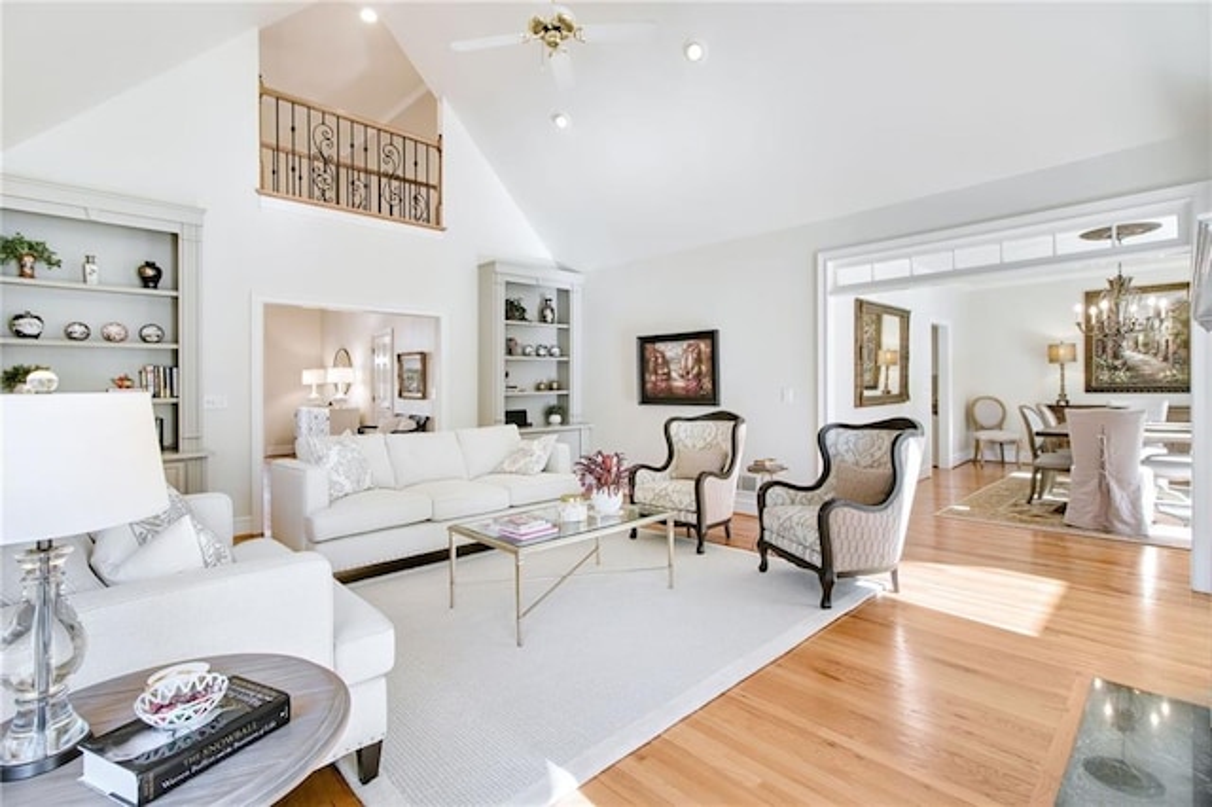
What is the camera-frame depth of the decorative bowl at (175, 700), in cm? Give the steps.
Edge pixels: (134, 702), (225, 696)
Actual size across the view ≈ 18.2 cm
Size in pixels = √((225 − 134)² + (702 − 696)²) = 91 px
Focal length ≈ 610 px
Depth = focal length × actual size / size in pixels = 610 × 18.2 / 91 = 122.0 cm
